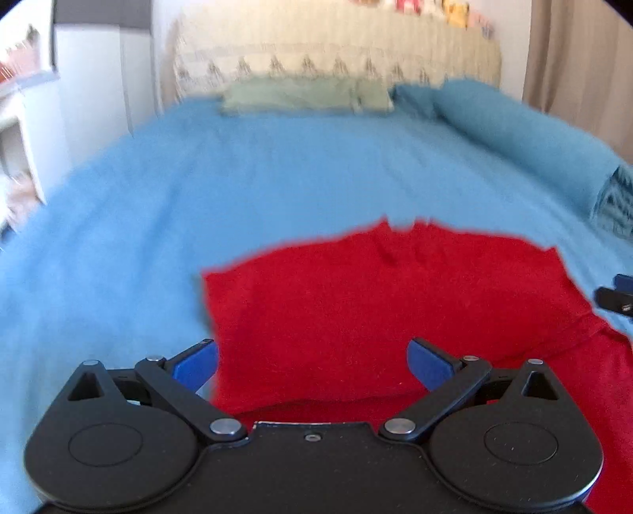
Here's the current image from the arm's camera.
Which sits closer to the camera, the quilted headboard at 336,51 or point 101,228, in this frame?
Point 101,228.

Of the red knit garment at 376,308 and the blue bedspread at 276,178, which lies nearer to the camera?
I'd say the red knit garment.

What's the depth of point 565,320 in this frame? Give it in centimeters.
Estimated at 22.4 centimeters.

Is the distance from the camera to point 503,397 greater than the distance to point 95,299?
No

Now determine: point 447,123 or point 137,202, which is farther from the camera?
That's point 447,123.

